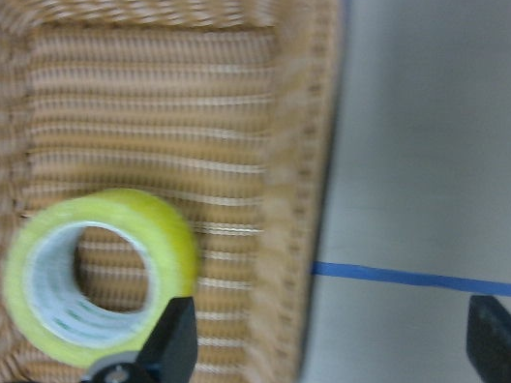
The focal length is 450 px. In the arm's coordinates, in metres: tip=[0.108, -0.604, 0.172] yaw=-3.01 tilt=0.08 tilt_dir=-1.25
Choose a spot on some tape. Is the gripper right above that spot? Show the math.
Tape: at (50, 309)
Going straight down, the gripper lands at: (323, 222)
Error right in the picture: about -0.171 m
Error up in the picture: about -0.045 m
Picture right, in the arm's axes = (cos(yaw), sin(yaw)) = (cos(-3.01), sin(-3.01)) = (-0.991, -0.131)
Picture up, in the arm's axes = (-sin(yaw), cos(yaw)) = (0.131, -0.991)
Move = error right * picture right + error up * picture up = -0.171 * (-0.991, -0.131) + (-0.045) * (0.131, -0.991) = (0.164, 0.067) m
New position = tip + move = (0.108, -0.604) + (0.164, 0.067) = (0.272, -0.537) m
Distance to move = sqrt(0.164^2 + 0.067^2) = 0.177 m
Lined up (within 0.02 m)? 0.177 >= 0.02, so no
